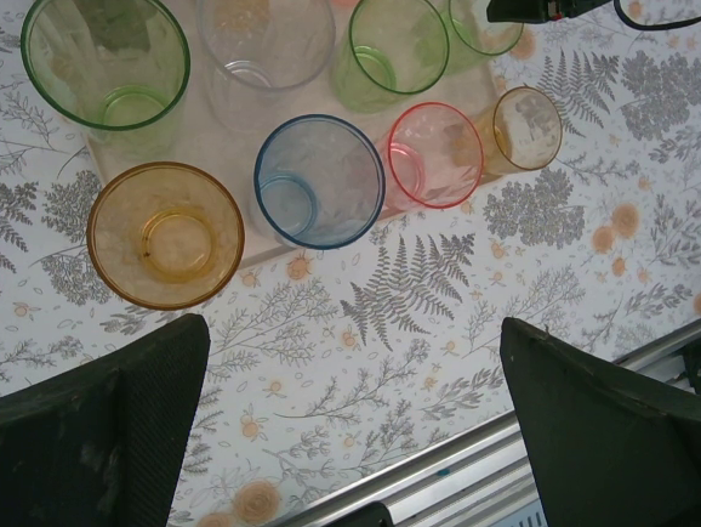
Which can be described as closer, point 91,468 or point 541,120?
point 91,468

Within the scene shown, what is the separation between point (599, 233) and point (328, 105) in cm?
33.9

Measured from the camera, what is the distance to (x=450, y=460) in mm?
477

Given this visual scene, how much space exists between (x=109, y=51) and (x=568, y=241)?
1.538ft

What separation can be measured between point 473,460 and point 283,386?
21.7 cm

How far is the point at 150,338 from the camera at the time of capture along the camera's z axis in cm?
11.9

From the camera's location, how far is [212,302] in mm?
407

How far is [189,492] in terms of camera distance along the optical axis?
40.0 cm

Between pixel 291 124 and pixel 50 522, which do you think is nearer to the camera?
pixel 50 522

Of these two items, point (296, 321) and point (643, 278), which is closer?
point (296, 321)

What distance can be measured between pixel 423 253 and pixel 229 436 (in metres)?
0.25

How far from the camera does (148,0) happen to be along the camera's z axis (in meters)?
0.26

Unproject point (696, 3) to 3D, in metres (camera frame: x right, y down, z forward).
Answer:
(0.432, -0.325, 0.591)

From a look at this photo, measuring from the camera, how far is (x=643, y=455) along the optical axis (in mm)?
74

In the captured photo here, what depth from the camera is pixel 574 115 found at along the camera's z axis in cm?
53.0

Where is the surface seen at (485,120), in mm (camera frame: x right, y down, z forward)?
(117, -124, 412)

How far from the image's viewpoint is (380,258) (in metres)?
0.46
